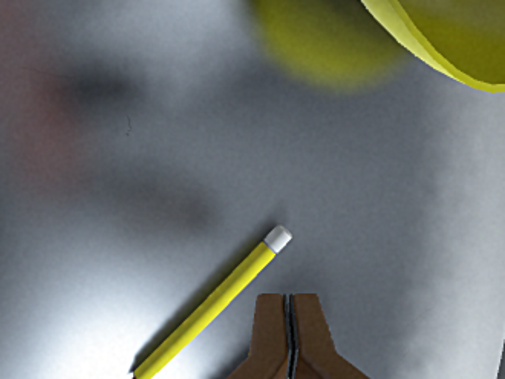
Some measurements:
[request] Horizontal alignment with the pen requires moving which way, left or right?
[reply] left
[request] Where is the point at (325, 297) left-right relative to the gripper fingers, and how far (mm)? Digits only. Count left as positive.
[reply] -24
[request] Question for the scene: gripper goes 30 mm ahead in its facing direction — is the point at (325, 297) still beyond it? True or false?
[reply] true
